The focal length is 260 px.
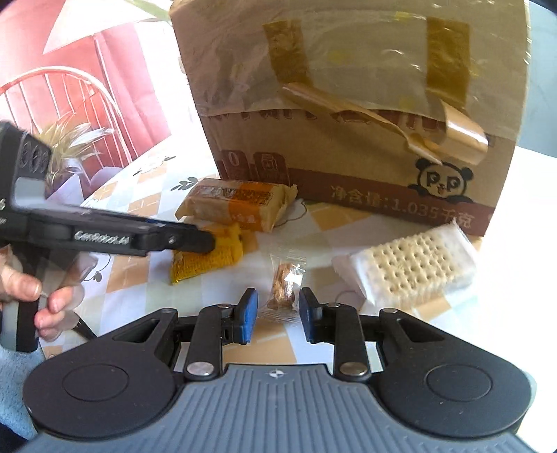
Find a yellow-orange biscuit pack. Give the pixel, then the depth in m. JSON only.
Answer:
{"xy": [237, 202], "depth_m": 0.229}

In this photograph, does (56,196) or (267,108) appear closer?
(267,108)

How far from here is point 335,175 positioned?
0.215m

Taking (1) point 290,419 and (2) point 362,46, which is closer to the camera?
(1) point 290,419

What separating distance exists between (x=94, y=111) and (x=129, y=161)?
14.8 cm

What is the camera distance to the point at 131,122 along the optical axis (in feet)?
1.570

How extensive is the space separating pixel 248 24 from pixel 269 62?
0.037 meters

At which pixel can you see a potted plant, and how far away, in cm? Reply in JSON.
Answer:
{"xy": [70, 139], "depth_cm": 36.7}

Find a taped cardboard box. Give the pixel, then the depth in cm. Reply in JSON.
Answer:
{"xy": [348, 115], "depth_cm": 17.1}

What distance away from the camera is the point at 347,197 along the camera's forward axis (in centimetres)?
22.6

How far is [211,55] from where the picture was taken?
183mm

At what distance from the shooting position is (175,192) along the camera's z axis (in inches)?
12.92

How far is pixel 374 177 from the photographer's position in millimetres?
197

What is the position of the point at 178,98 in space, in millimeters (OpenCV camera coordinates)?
(-248, -335, 566)

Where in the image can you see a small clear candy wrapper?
[285, 282]

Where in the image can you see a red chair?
(70, 98)

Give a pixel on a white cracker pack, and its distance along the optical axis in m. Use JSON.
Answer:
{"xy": [411, 265], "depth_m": 0.158}

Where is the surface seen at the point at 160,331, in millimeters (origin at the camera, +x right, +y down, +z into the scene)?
(-36, 32, 72)

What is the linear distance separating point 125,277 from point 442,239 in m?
0.286

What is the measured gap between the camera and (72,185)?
39.8cm

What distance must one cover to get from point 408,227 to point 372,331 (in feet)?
0.481

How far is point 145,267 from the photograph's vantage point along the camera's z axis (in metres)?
0.232

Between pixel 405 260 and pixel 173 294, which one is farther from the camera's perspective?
pixel 173 294
